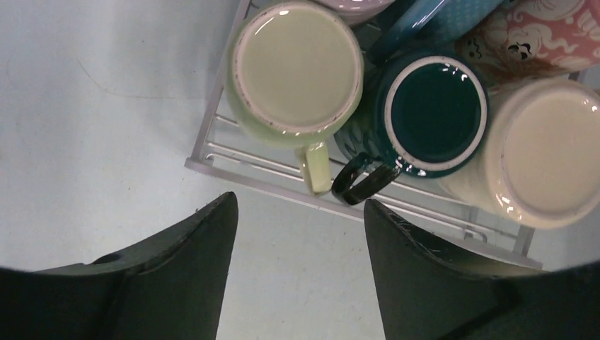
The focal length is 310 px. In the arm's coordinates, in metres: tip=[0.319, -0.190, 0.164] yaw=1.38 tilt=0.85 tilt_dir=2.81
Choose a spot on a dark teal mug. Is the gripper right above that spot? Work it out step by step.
Dark teal mug: at (434, 106)
Going straight down, the gripper lands at: (284, 193)
Offset right in the picture ≈ 0.090 m
Offset up in the picture ≈ 0.055 m
Picture right, in the arm's axes = (cos(yaw), sin(yaw)) = (cos(1.38), sin(1.38)) = (0.190, 0.982)
Picture up, in the arm's axes = (-sin(yaw), cos(yaw)) = (-0.982, 0.190)
Move = offset right × picture right + offset up × picture up = 0.090 × (0.190, 0.982) + 0.055 × (-0.982, 0.190) = (-0.037, 0.099) m
Target = tip + move = (0.319, -0.190) + (-0.037, 0.099) = (0.282, -0.091) m
Length of the move = √((-0.037)² + 0.099²) = 0.106 m
Lined up (within 0.02 m)? 0.106 ≥ 0.02, so no
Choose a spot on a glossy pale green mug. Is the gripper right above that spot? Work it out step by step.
Glossy pale green mug: at (297, 67)
Going straight down, the gripper lands at: (284, 193)
Offset right in the picture ≈ 0.004 m
Offset up in the picture ≈ 0.075 m
Picture right, in the arm's axes = (cos(yaw), sin(yaw)) = (cos(1.38), sin(1.38)) = (0.190, 0.982)
Picture up, in the arm's axes = (-sin(yaw), cos(yaw)) = (-0.982, 0.190)
Move = offset right × picture right + offset up × picture up = 0.004 × (0.190, 0.982) + 0.075 × (-0.982, 0.190) = (-0.073, 0.018) m
Target = tip + move = (0.319, -0.190) + (-0.073, 0.018) = (0.246, -0.172) m
Length of the move = √((-0.073)² + 0.018²) = 0.075 m
Lined up (within 0.02 m)? 0.075 ≥ 0.02, so no
